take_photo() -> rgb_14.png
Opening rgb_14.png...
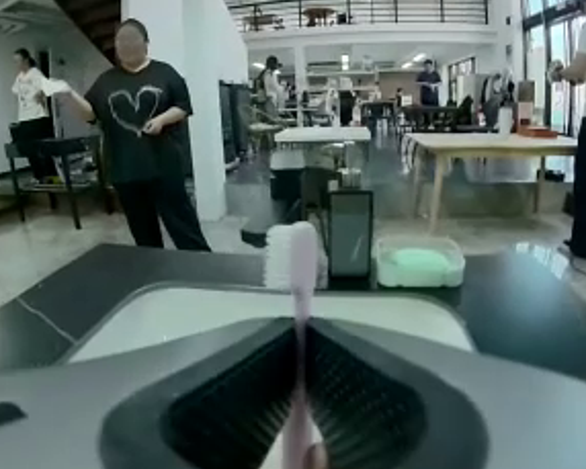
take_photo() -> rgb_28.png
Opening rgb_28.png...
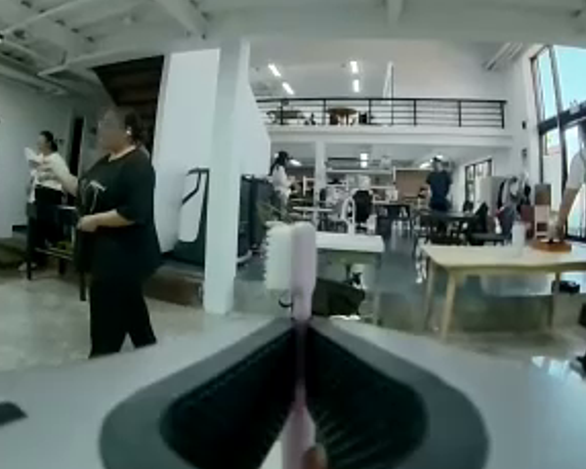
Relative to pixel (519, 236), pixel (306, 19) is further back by 0.28 metres.
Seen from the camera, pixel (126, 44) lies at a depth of 2.09 metres.
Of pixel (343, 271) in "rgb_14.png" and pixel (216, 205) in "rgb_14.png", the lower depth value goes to pixel (343, 271) in "rgb_14.png".
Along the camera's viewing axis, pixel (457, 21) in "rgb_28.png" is 1.56 metres out.
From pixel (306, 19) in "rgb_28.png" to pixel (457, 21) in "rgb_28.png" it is 1.04 metres.
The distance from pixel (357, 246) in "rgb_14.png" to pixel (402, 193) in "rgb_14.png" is 1.82 metres.
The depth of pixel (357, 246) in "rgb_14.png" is 0.32 metres.
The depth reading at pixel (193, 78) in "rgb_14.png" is 1.85 metres.
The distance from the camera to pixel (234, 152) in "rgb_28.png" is 2.10 metres.
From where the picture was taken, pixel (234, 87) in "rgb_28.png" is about 2.01 metres away.
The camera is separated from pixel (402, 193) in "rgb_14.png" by 1.99 metres.
